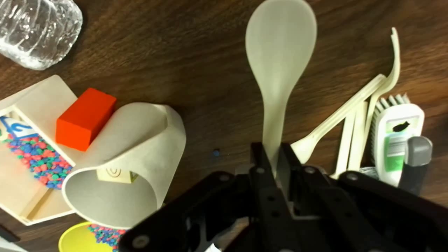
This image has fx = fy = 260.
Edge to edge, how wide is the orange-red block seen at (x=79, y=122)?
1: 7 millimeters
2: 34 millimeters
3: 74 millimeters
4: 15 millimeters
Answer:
2
